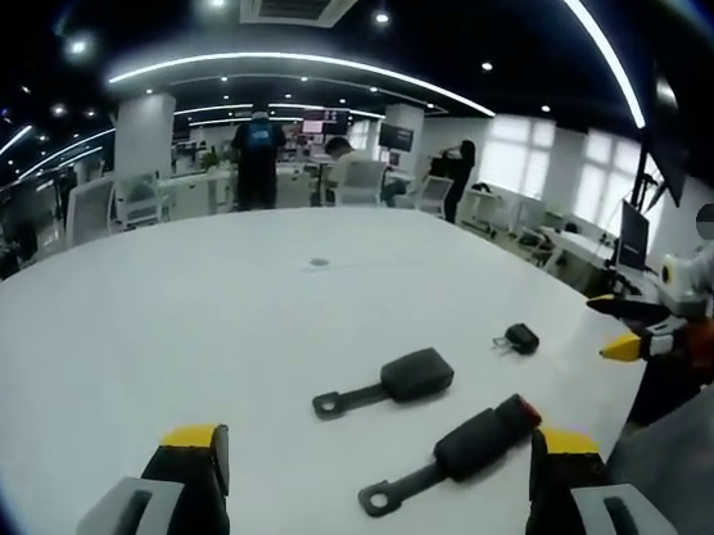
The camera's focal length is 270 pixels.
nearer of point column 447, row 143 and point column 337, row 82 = point column 337, row 82
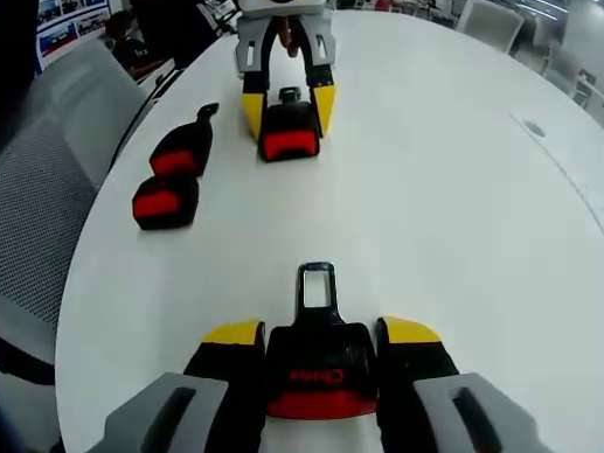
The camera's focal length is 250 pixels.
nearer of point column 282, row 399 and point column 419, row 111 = point column 282, row 399
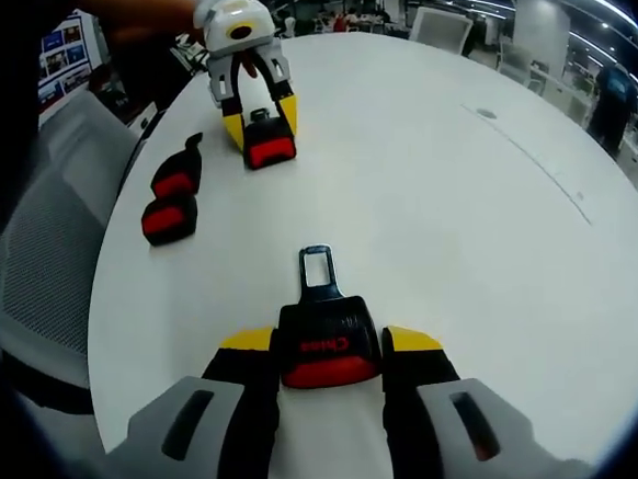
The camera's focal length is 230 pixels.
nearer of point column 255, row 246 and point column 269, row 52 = point column 255, row 246
